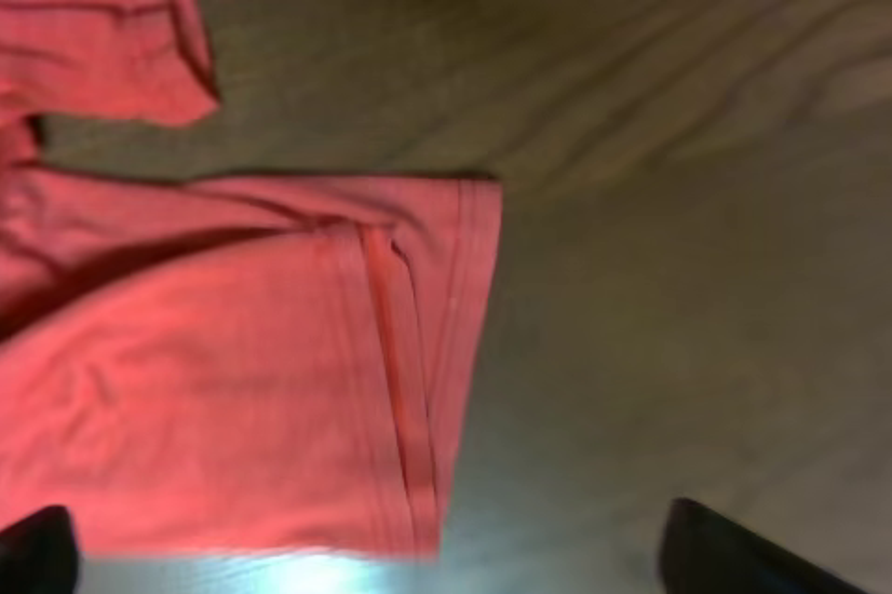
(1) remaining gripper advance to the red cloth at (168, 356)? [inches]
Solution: Something like 6.8 in.
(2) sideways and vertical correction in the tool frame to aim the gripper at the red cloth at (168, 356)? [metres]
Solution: Move the gripper 0.089 m left and 0.052 m down.
